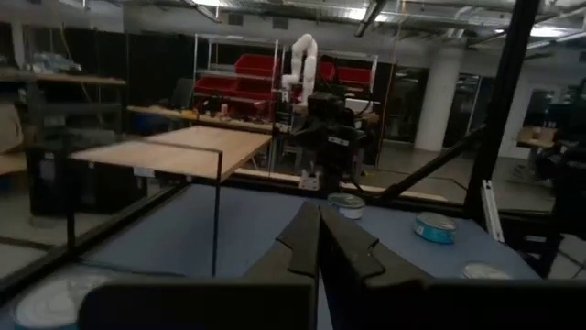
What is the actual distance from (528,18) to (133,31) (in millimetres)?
4734

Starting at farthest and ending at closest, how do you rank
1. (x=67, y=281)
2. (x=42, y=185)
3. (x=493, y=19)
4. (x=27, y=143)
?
(x=493, y=19)
(x=27, y=143)
(x=42, y=185)
(x=67, y=281)

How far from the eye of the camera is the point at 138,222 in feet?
1.731

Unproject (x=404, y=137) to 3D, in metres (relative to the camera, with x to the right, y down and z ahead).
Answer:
(1.684, -0.473, 4.564)

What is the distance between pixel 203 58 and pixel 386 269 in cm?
459.7

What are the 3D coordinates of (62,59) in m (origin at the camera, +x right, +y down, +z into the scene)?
(-2.791, -1.304, 3.524)

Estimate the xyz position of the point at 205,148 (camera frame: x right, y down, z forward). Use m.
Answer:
(-0.153, -0.034, 0.506)

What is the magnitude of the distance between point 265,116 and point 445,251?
2.693 metres

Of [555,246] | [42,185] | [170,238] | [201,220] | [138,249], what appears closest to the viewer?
[138,249]

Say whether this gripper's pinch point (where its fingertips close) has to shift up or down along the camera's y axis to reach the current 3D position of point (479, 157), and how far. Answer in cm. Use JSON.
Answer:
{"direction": "up", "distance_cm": 4.5}

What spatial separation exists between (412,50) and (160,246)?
4723 millimetres

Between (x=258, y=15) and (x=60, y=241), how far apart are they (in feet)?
12.236

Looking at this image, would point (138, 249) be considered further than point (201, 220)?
No

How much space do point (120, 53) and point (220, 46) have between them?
4.255 ft

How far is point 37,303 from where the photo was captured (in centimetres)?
28.3

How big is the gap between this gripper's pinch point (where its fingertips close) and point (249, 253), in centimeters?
39.1

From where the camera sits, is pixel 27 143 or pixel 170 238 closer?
pixel 170 238

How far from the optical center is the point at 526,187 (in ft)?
14.215

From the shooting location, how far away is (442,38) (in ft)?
14.147

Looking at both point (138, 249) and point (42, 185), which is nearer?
point (138, 249)

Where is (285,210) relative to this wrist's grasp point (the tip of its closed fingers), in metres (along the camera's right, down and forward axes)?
(-0.032, 0.076, 0.556)

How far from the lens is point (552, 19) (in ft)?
13.033

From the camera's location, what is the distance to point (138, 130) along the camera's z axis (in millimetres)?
3490

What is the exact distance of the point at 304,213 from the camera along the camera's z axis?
0.318 ft

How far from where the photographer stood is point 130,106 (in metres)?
3.457

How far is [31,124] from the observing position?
8.935 ft

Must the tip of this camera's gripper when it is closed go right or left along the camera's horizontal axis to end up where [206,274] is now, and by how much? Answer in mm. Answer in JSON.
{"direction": "left", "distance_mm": 132}
